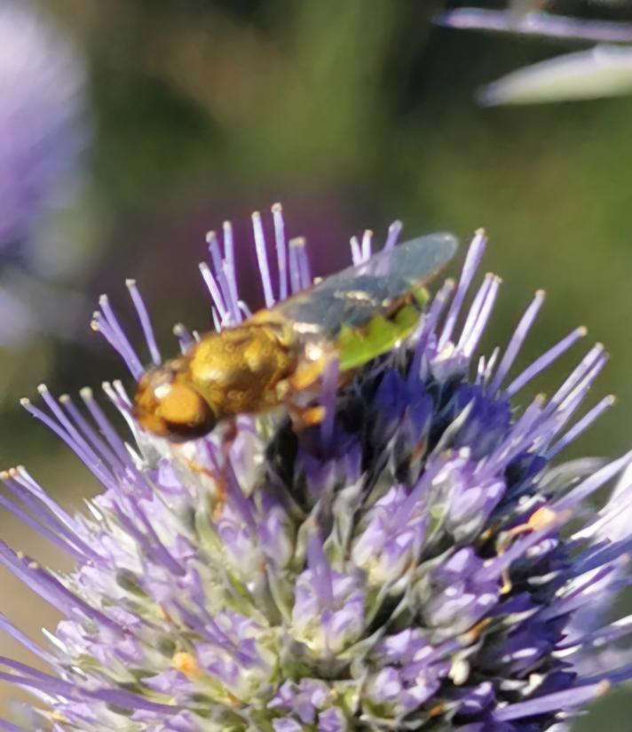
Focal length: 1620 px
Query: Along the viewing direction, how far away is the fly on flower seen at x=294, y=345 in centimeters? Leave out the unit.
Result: 4.5
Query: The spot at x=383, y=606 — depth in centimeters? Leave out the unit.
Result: 4.6
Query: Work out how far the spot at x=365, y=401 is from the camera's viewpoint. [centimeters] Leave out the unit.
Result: 4.8
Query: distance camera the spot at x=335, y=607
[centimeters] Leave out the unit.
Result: 4.5
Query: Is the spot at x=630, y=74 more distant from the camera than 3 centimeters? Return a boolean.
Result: True
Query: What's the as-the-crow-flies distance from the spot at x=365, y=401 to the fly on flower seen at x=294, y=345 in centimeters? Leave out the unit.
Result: 0.4
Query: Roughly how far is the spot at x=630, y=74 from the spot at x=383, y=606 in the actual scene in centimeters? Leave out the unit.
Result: 2.3
